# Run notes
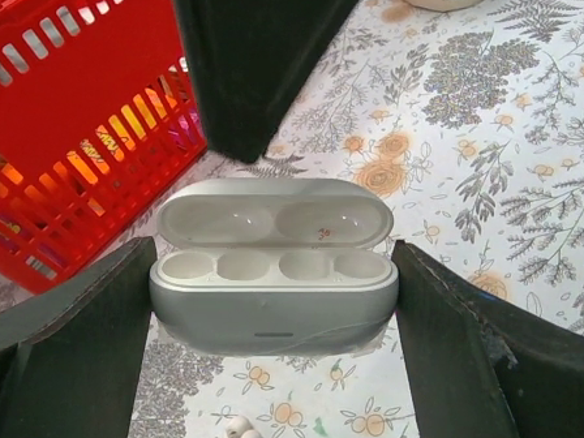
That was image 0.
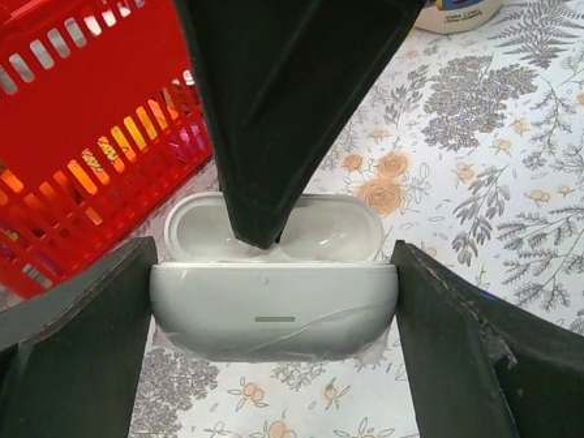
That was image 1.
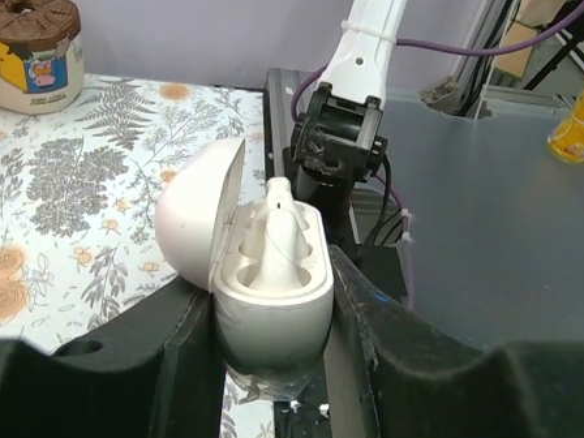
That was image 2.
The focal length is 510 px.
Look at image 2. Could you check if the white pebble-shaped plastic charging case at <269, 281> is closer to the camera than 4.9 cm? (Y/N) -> N.
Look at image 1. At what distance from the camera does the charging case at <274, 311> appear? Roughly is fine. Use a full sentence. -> As far as I can tell, the charging case at <274, 311> is 13 cm from the camera.
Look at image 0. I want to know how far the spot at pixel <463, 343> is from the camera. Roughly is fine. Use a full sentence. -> From the lens, the spot at pixel <463, 343> is about 10 cm away.
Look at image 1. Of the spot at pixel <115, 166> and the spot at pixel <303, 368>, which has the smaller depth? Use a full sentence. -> Between the spot at pixel <115, 166> and the spot at pixel <303, 368>, the one more in the foreground is the spot at pixel <303, 368>.
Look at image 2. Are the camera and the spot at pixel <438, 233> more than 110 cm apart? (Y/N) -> N.
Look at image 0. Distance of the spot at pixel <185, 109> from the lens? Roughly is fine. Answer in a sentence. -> The distance between the camera and the spot at pixel <185, 109> comes out to 50 cm.
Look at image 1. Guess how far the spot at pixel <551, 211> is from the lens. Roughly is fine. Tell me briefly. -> The spot at pixel <551, 211> sits 39 cm from the camera.
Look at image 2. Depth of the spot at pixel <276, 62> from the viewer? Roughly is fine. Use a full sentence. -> The camera sees the spot at pixel <276, 62> at a depth of 75 cm.
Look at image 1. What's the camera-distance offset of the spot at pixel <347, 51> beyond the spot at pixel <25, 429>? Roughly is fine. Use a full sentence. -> The depth offset of the spot at pixel <347, 51> relative to the spot at pixel <25, 429> is 6 cm.
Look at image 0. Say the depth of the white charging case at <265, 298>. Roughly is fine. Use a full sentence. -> The white charging case at <265, 298> has a depth from the camera of 13 cm.
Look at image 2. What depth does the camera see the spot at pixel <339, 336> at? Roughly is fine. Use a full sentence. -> The spot at pixel <339, 336> lies at roughly 8 cm from the camera.
